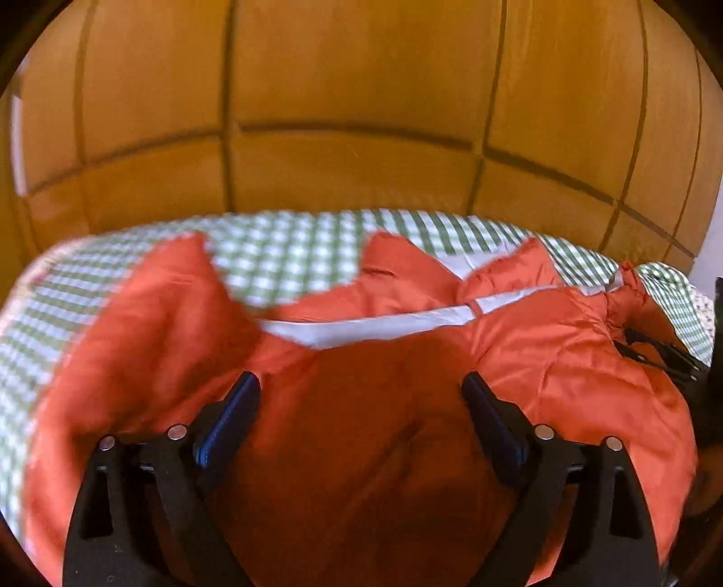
Report the depth value at the surface at (340,279).
304 mm
How far from the camera would you say the surface at (138,211) is?
410 mm
Say which is more distant from the camera: the surface at (334,90) or the surface at (570,228).
the surface at (570,228)
Which lies at the greater depth: the surface at (401,185) or the surface at (279,285)?
the surface at (401,185)
What's the range from the camera to the surface at (335,144)?
384 mm
The surface at (334,90) from the surface at (279,285), distance?
297 mm
